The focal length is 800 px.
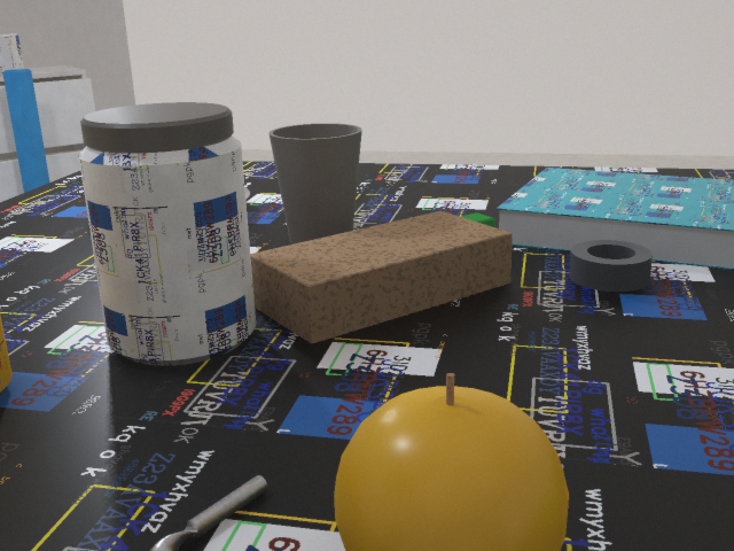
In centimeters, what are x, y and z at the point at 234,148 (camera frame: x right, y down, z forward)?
(-7.1, -6.8, 43.2)

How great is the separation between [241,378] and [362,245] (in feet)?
0.442

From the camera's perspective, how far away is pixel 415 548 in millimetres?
230

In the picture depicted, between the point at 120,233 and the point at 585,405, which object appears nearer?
the point at 585,405

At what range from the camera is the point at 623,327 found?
1.557ft

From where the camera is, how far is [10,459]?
35.9 cm

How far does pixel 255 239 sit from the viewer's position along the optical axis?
664 mm

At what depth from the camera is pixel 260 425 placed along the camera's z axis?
0.381 metres

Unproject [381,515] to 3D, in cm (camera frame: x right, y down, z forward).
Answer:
(0.4, 7.0, 23.4)

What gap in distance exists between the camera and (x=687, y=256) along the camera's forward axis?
22.57 inches

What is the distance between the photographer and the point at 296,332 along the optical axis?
0.477 metres

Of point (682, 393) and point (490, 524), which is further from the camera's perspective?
point (682, 393)

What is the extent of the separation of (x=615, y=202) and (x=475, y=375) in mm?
272

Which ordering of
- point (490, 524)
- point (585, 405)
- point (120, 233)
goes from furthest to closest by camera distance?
point (120, 233) > point (585, 405) > point (490, 524)

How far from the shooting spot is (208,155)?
414 millimetres

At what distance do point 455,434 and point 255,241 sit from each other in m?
0.441

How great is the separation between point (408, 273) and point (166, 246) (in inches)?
5.95
